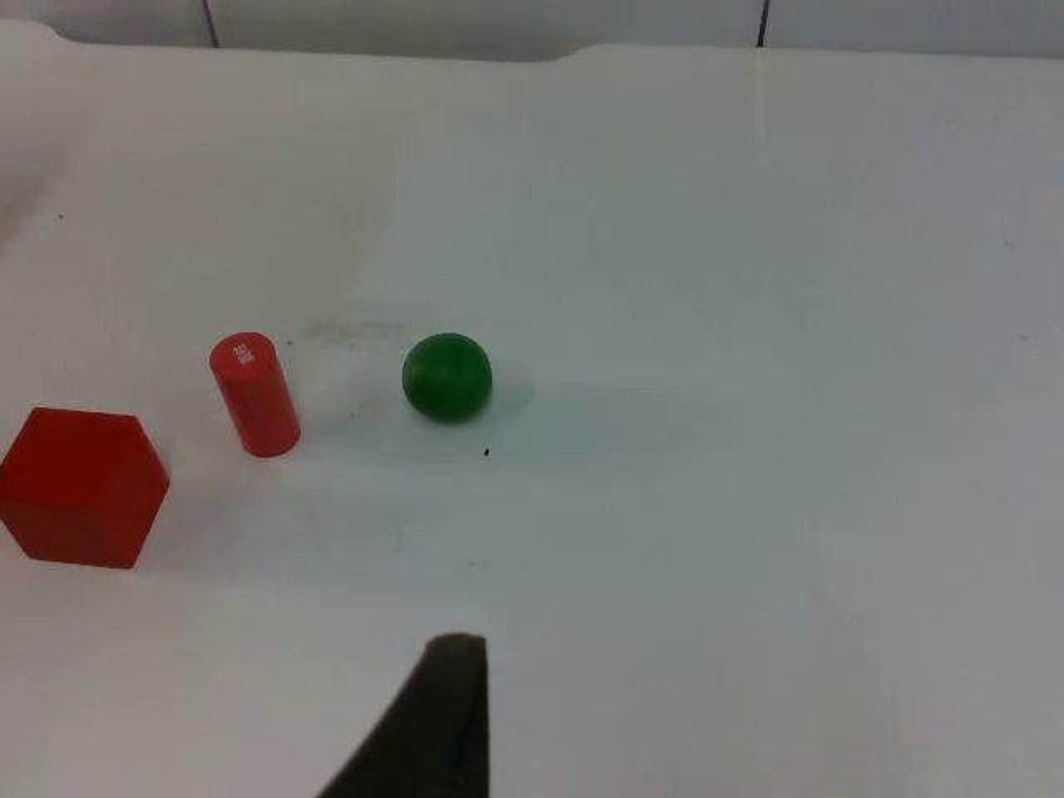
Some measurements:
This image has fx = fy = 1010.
**Which direction would be a mistaken instruction for sliding from the cube at (80,486) over to the ball at (448,378) in this image, left or right?
1. left 2. right**
1.

**After rotating the picture a whole turn, is the cube at (80,486) on the right or left of the ball at (448,378)?
1. right 2. left**
2.

